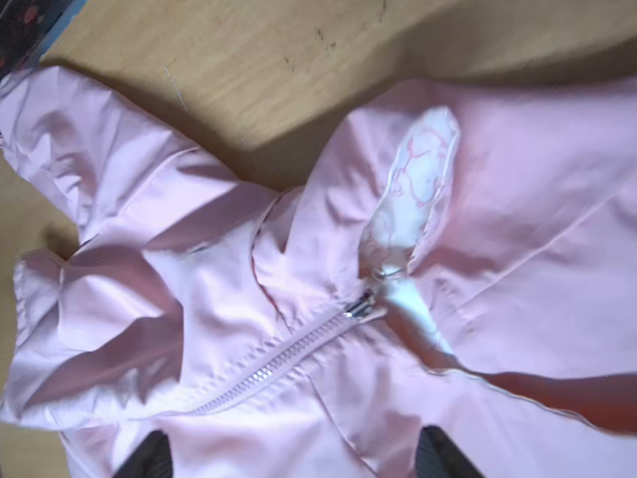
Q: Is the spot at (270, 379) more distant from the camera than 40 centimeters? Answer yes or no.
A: No
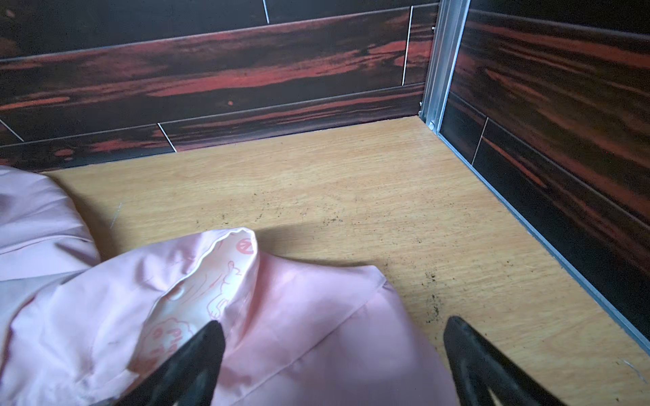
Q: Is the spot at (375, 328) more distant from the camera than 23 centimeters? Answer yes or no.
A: No
